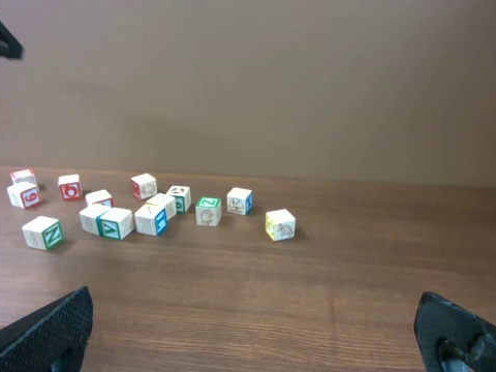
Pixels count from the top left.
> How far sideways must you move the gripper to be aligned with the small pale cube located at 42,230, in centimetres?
26.1 cm to the left
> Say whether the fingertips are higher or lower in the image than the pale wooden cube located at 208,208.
lower
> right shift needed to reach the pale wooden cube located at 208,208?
no
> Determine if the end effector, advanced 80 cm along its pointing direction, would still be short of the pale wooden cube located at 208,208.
no
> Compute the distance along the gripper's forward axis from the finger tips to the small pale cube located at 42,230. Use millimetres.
about 274 mm
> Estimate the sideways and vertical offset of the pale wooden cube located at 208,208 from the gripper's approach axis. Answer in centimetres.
6.7 cm to the left, 15.3 cm down
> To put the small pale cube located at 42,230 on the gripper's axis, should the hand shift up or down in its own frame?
down
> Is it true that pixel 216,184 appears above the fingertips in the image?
yes
